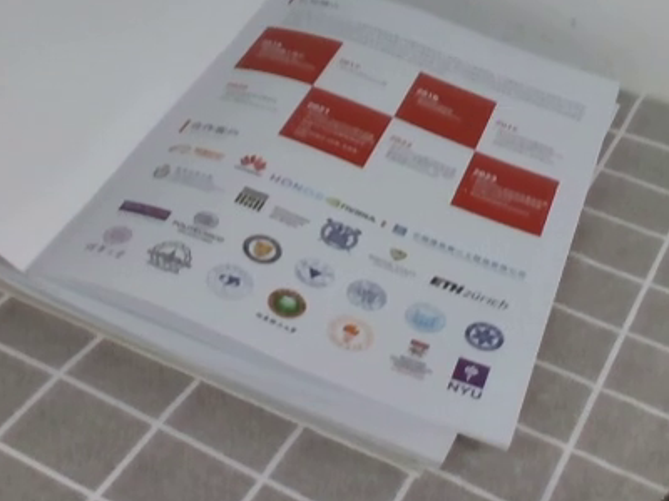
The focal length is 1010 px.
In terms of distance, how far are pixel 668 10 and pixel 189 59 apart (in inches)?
10.70

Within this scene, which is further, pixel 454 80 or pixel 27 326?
pixel 454 80

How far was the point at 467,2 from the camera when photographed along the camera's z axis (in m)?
0.636

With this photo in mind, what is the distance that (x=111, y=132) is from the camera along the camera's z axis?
0.492 meters

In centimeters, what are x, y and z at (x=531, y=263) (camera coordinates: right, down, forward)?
(9.3, 0.6, 48.2)

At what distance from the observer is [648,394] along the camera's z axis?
44.2 cm

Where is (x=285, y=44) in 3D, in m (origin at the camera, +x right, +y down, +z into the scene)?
(-0.027, -0.115, 0.570)

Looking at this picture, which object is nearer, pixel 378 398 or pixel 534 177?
pixel 378 398

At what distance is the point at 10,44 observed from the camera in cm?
51.7

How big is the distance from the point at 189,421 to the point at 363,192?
150mm

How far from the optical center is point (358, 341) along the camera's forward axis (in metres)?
0.427

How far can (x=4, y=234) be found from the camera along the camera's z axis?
435mm

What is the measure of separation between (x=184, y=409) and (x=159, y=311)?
0.140 feet

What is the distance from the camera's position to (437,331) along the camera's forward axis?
438 mm

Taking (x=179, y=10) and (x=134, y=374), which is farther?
(x=179, y=10)

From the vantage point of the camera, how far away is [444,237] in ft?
1.582

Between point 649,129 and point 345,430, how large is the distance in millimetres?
297

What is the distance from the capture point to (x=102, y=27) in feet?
1.771

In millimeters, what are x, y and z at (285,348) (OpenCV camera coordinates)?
(-20, 40, 416)

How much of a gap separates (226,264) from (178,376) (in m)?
0.054

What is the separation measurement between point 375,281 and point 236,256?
63mm
